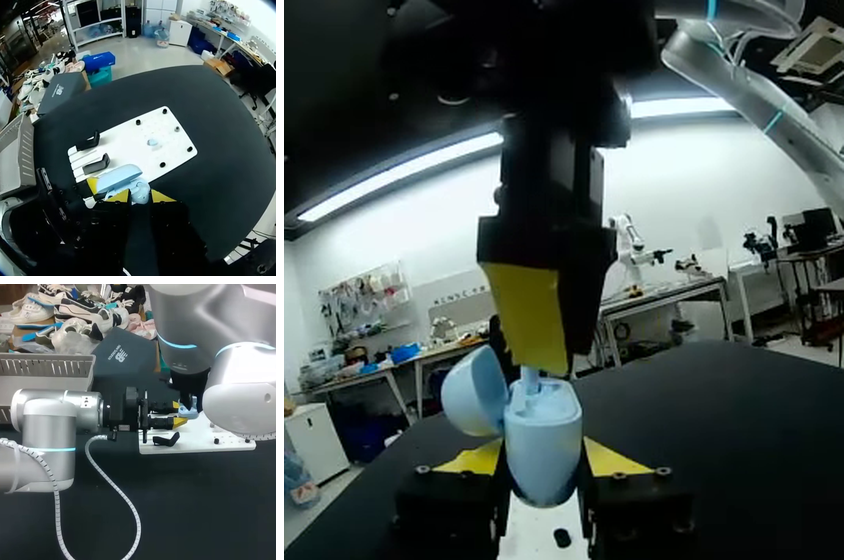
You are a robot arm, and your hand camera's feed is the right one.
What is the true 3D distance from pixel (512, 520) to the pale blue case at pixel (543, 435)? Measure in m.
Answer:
0.2
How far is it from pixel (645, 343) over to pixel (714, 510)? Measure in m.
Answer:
2.8
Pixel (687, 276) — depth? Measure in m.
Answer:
2.5
